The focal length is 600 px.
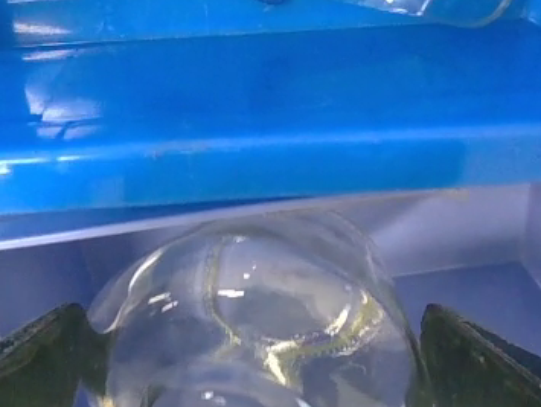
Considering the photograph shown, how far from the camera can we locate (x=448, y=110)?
4.67 inches

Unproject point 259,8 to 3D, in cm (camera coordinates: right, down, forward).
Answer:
(-0.3, -5.6, 17.5)

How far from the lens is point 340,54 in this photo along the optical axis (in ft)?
0.513

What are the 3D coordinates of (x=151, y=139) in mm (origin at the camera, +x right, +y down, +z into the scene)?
(-22, -12, 111)

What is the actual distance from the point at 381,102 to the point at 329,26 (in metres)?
0.063

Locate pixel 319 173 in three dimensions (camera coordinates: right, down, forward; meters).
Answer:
(0.009, -0.006, 0.112)

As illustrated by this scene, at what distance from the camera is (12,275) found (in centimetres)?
14.8

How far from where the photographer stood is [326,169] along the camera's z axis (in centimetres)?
11.2

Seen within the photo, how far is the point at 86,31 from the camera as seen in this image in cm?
17.5

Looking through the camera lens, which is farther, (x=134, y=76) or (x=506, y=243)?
(x=506, y=243)

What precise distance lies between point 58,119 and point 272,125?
0.044 meters

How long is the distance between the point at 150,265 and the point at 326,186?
4.3 centimetres

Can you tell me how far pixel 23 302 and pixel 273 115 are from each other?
0.084 metres

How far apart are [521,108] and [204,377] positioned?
0.081 m

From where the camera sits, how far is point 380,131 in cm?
11.1

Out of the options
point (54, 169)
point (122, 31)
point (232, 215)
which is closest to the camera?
point (54, 169)

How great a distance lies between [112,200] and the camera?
0.113 meters

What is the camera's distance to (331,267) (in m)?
0.126

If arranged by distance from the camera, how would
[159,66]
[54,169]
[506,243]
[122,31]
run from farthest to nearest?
1. [506,243]
2. [122,31]
3. [159,66]
4. [54,169]

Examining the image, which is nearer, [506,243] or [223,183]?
[223,183]

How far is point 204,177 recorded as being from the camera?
0.112 m

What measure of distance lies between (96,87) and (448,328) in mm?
96

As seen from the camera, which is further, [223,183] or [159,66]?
[159,66]
